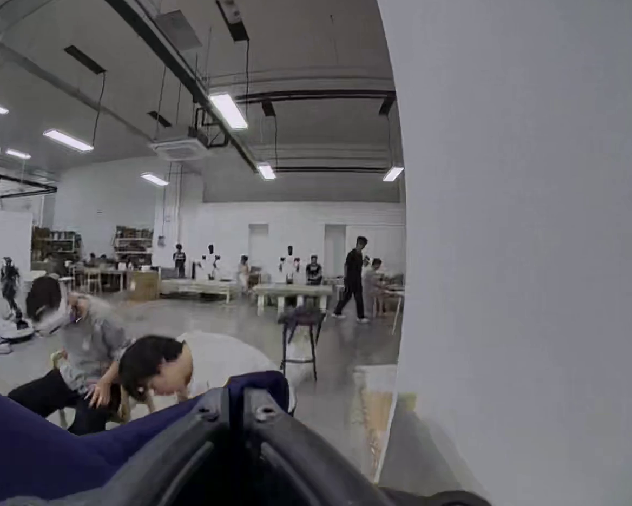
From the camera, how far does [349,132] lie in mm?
9134

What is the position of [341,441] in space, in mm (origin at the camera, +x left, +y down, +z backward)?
(-246, 1315, -1937)

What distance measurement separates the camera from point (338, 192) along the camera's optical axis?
8.816 meters

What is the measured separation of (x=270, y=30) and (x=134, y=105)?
434.9 centimetres

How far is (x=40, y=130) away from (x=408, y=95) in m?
9.955

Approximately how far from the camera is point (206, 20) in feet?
13.477

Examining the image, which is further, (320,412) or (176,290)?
(176,290)

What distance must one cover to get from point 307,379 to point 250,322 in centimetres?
293.1

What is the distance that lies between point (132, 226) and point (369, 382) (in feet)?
27.956

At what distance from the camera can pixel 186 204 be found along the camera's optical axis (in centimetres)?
860.7

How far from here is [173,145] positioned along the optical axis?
199.55 inches

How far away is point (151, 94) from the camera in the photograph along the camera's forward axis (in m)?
6.117

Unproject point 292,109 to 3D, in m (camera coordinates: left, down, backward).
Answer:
(0.487, -3.872, -7.763)

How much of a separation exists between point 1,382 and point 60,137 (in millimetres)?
4516

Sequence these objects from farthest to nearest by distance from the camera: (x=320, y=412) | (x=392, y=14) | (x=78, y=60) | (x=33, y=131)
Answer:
(x=33, y=131) → (x=78, y=60) → (x=320, y=412) → (x=392, y=14)

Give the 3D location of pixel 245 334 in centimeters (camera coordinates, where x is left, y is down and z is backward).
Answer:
(114.5, 138.3, -496.7)

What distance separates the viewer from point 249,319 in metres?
6.119

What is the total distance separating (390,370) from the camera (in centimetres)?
333.6

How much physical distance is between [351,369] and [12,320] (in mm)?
4459

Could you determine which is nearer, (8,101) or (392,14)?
(392,14)

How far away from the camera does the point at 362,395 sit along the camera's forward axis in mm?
2695

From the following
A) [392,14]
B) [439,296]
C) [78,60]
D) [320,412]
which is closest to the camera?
[439,296]

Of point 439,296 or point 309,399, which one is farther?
point 309,399
